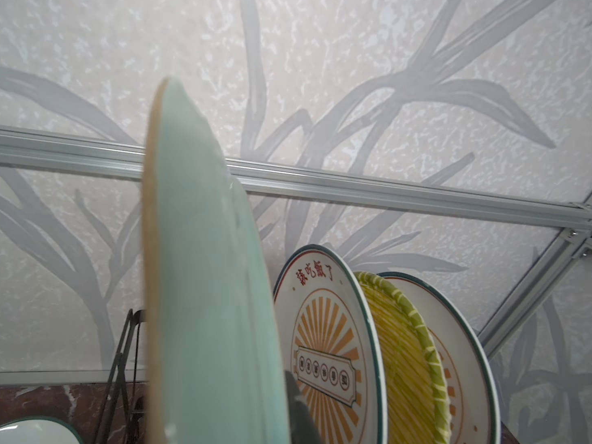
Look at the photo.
Which object, pixel [77, 165] or pixel [264, 88], has more distance to the camera?
Pixel [264, 88]

From where this photo was taken, how far away is pixel [239, 118]? Use metres.
0.338 m

Tell me the distance from the viewpoint to pixel [295, 143]. Use metres.
0.375 m

Is pixel [114, 265] at less than 0.2 m from the camera? Answer yes or no.
No

Let me know the depth of pixel [573, 409]. Use metres.
0.586 m

How far does pixel [508, 228] lie from the point of view of this shot? Use metres.
0.570 m

